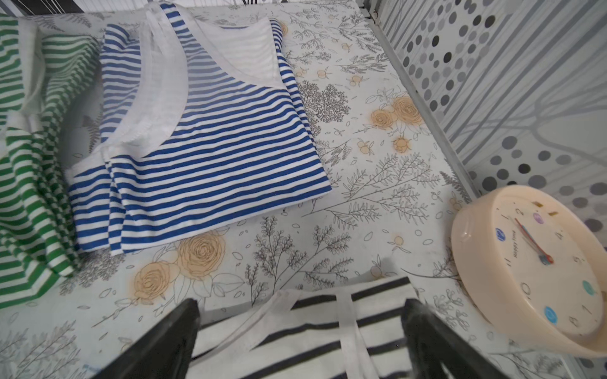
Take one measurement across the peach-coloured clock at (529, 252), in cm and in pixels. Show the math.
Physical size: about 12.6 cm
Endpoints: (529, 187), (529, 345)
Size in pixels = 345 - 187 = 158 px
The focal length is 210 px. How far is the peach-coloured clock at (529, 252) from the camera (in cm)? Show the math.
Distance = focal length * physical size / size in pixels = 210 * 12.6 / 158 = 16.7 cm
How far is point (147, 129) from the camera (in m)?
0.22
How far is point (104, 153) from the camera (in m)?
0.19
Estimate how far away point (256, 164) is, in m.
0.21
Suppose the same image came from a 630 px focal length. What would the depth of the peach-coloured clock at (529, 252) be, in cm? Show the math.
Distance = focal length * physical size / size in pixels = 630 * 12.6 / 158 = 50.2 cm
